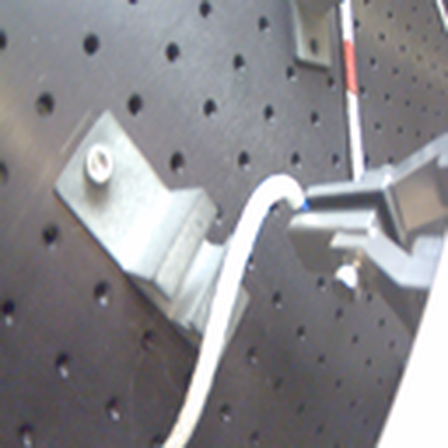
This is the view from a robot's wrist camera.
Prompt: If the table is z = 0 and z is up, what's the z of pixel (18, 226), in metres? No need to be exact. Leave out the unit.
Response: 0.00

